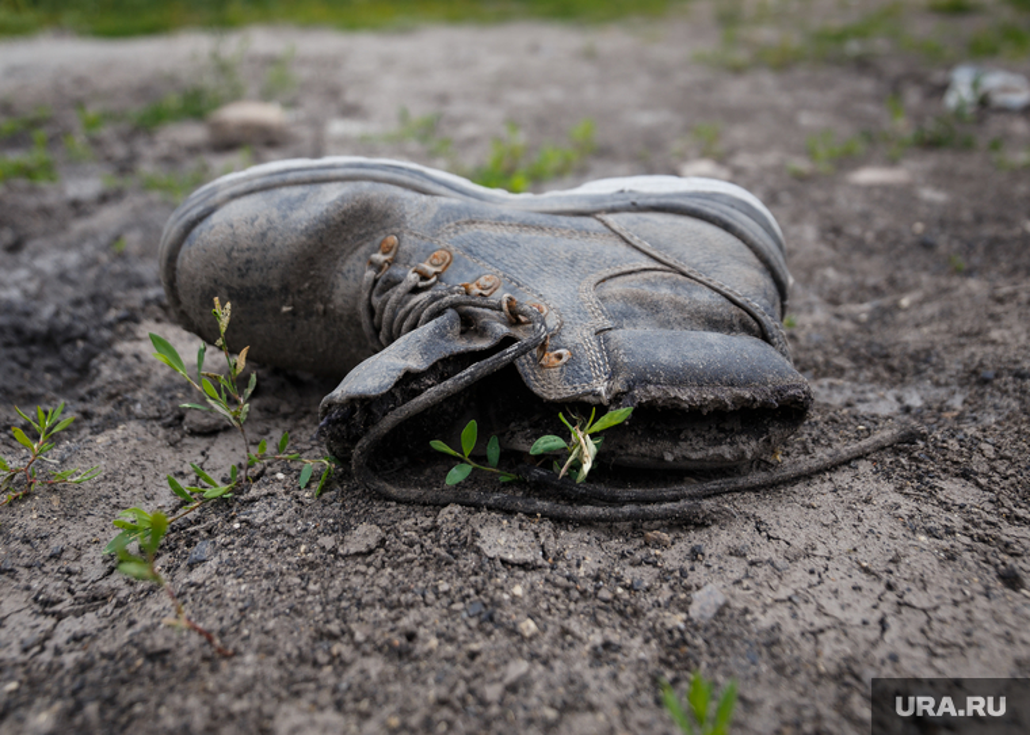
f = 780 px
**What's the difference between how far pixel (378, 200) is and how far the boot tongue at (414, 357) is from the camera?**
~62 millimeters

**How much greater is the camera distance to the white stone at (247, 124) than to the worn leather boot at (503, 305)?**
~351 millimeters

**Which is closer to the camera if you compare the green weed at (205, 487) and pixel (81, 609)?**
Pixel (81, 609)

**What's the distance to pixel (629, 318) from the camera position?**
~346 millimeters

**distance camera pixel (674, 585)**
~295 millimeters

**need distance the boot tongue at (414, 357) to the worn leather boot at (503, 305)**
~46 millimeters

